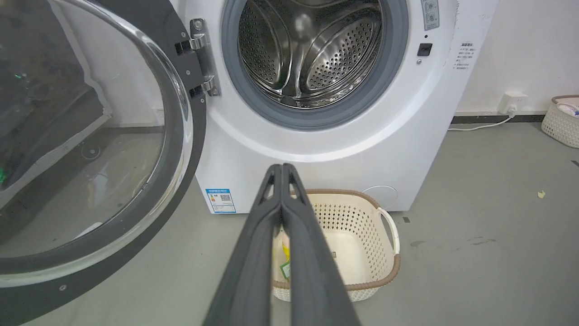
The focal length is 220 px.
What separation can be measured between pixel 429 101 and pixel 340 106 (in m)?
0.178

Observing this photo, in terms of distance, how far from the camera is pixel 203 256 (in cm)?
61.8

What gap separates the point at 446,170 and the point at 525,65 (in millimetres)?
620

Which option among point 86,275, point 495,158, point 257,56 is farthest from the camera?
point 495,158

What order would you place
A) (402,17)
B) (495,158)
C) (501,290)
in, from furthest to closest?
(495,158), (501,290), (402,17)

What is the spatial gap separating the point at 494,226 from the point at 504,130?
2.178 ft

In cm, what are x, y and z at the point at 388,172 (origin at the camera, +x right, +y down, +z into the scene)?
(26.4, 3.9, 56.1)

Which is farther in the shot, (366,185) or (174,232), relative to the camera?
(174,232)

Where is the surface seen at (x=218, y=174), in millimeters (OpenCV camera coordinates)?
(-178, 44, 582)

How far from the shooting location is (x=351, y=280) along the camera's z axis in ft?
1.749

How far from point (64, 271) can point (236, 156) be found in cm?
36.4

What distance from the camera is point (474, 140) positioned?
0.969 m

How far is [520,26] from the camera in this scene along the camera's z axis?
799 millimetres

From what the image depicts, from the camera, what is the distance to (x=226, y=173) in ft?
1.904

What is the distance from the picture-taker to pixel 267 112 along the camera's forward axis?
48.8cm

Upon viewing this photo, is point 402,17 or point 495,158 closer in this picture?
point 402,17

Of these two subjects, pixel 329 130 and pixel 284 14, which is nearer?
pixel 329 130

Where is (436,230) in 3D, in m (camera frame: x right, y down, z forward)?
(0.447, 0.216, 0.639)

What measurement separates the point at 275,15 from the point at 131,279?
0.864m

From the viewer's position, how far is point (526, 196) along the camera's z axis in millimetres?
707

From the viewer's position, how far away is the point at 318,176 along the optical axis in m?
0.574

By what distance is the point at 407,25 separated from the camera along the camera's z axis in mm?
375

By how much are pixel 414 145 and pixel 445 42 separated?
0.715 feet
